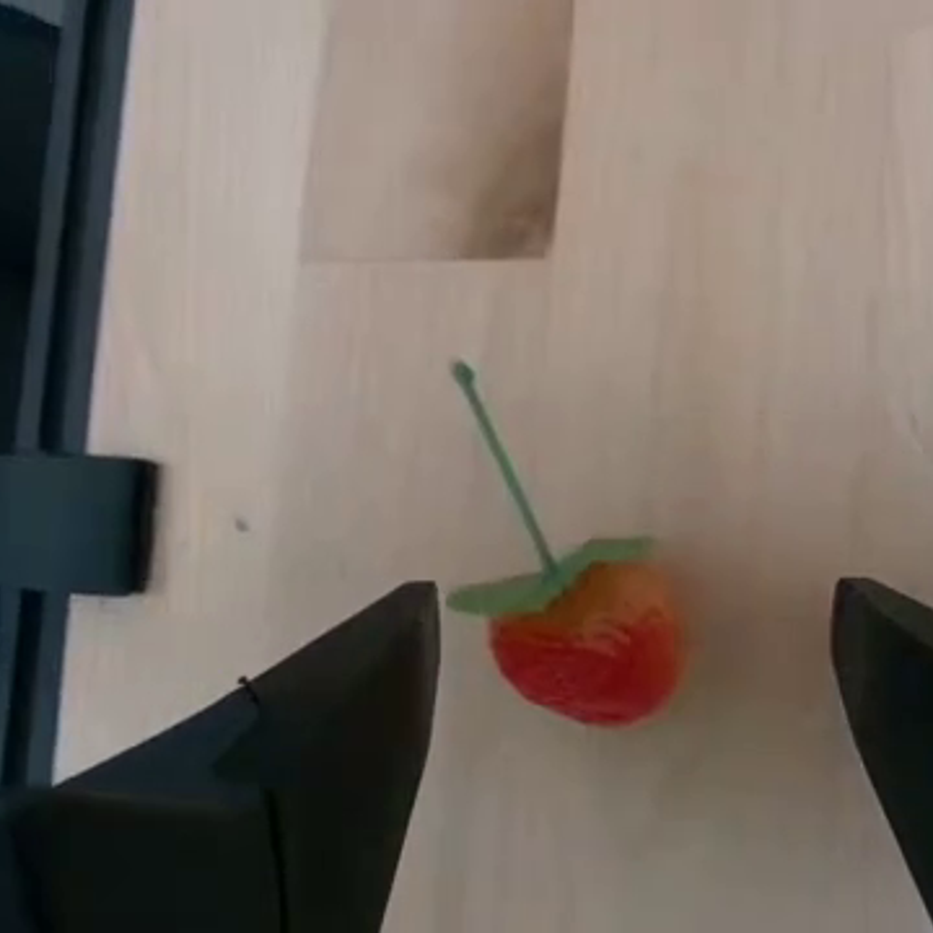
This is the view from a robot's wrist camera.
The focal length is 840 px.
Input: narrower than 6 centimetres, the red fruit? True or false?
Output: true
Input: Tell me the distance from the camera to the red fruit. Use cm. Leave out the unit.
Output: 11
Input: Not the pixel distance, the real one: how far is the green stem at (460, 366) from the red fruit at (587, 651), in cm? Leave out the unit.
Output: 5
